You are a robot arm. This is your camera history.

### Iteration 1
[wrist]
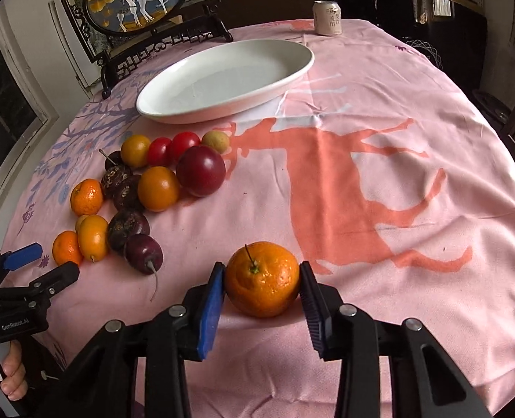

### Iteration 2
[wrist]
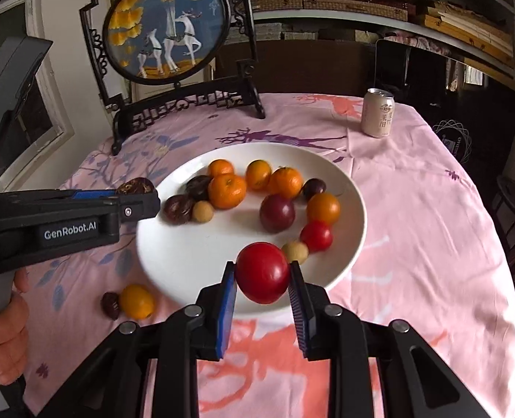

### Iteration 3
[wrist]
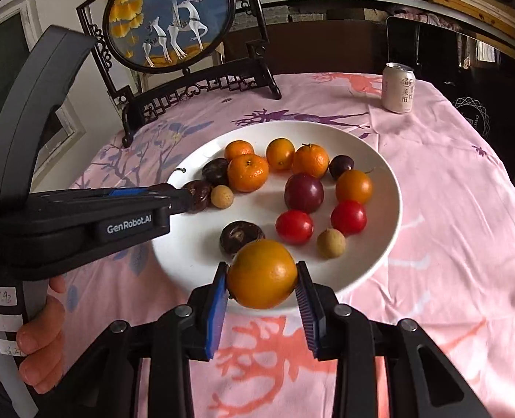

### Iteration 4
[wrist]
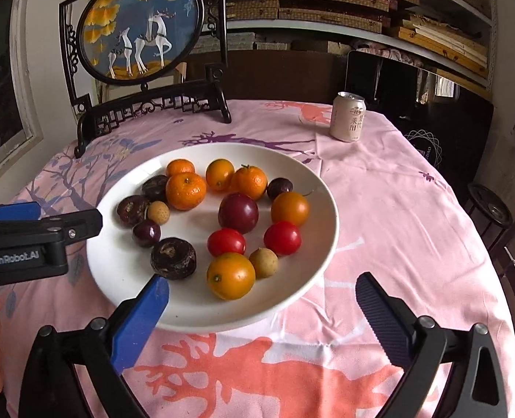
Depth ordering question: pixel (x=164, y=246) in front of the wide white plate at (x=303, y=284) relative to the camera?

Nope

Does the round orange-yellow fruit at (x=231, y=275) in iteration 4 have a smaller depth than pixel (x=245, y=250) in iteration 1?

Nope

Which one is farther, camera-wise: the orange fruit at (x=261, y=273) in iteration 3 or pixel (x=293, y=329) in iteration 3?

Pixel (x=293, y=329) in iteration 3

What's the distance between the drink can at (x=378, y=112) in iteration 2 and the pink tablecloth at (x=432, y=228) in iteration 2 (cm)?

24.4 centimeters

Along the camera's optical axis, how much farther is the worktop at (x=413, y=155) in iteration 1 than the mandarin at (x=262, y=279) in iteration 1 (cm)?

4.9 centimeters

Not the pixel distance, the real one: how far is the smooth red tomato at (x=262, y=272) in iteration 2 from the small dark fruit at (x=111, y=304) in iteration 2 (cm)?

18.1 centimeters

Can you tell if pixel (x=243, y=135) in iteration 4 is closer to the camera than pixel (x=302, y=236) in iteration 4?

Nope

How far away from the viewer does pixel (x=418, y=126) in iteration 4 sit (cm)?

88.2 centimeters

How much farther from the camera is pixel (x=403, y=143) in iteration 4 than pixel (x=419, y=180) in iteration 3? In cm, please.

17.2 centimeters

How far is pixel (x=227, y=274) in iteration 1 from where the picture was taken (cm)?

11.3 centimeters

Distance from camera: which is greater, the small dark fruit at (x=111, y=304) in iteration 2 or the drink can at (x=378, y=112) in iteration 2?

The drink can

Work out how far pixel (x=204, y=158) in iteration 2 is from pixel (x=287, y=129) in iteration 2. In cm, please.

19.2 centimeters

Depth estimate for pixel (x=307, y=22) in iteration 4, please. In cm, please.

81.3 centimeters

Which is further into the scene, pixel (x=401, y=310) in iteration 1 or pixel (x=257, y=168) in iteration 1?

Pixel (x=257, y=168) in iteration 1

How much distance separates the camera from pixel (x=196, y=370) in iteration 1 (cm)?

10.1 centimeters

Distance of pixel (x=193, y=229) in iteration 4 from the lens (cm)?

22.5 centimeters

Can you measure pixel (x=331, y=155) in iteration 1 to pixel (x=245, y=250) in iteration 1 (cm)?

11.1 centimeters

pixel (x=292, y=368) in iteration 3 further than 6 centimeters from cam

Yep

